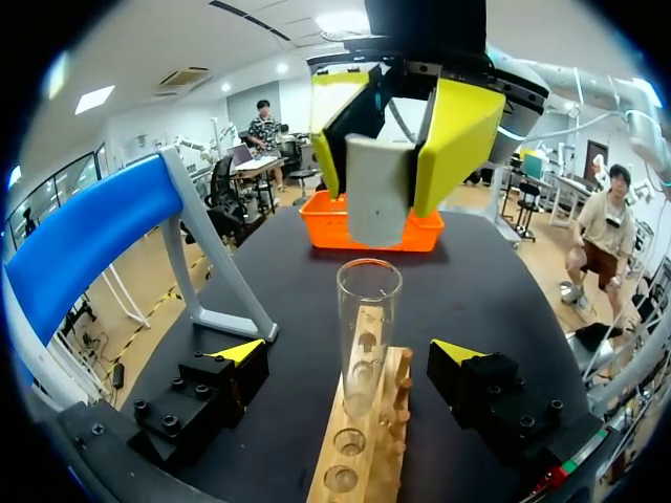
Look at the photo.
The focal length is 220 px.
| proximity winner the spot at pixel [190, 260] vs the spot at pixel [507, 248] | the spot at pixel [507, 248] |
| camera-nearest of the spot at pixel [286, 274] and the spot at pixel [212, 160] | the spot at pixel [286, 274] |
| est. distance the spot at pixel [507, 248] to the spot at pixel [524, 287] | 0.15 metres |
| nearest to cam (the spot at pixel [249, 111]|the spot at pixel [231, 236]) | the spot at pixel [231, 236] |
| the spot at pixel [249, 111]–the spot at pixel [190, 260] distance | 4.74 metres |
